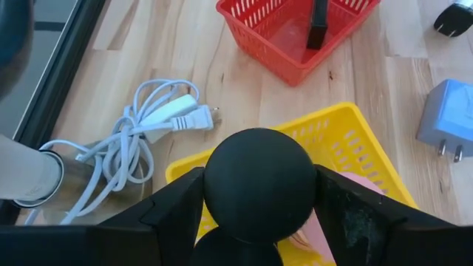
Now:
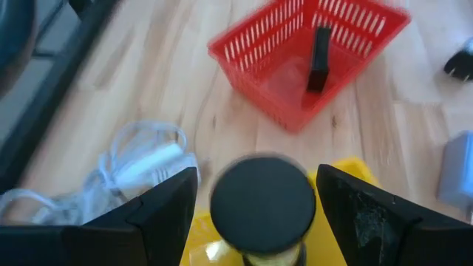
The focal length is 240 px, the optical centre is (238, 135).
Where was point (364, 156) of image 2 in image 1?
[356, 104]
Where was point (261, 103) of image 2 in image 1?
[266, 58]
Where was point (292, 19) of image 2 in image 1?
out of view
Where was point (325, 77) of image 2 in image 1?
[324, 34]
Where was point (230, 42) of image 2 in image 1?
[236, 0]
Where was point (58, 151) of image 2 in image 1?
[82, 107]
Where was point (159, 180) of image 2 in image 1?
[179, 126]
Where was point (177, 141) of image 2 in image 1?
[190, 94]
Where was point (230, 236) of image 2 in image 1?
moved
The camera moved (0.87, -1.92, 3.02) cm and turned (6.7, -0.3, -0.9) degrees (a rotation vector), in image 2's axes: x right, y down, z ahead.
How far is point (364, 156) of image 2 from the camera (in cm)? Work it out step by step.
Same point in image 1: (356, 104)
Lens distortion: small
With the camera's turn undone = (356, 104) rotated by (-6.7, 0.3, 0.9) degrees = (357, 134)
Shift in y = 134 - 156 = -22 px
Pixels from centre = 134 - 135 = -1 px
Depth = (focal length · move down - pixels from centre · move ahead) / shift = (240 · (-1.92) - (-1) · 3.02) / (-22) = (-460.8 - (-3.02)) / (-22) = -457.78 / (-22) = 20.8 cm
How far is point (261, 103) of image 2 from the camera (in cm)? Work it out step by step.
Same point in image 1: (266, 58)
Lens distortion: small
With the camera's turn undone = (266, 58) rotated by (-6.7, 0.3, 0.9) degrees = (267, 88)
Shift in y = 88 - 103 = -15 px
Pixels from centre = 88 - 135 = -47 px
Depth = (focal length · move down - pixels from centre · move ahead) / shift = (240 · (-1.92) - (-47) · 3.02) / (-15) = (-460.8 - (-141.94)) / (-15) = -318.86 / (-15) = 21.3 cm
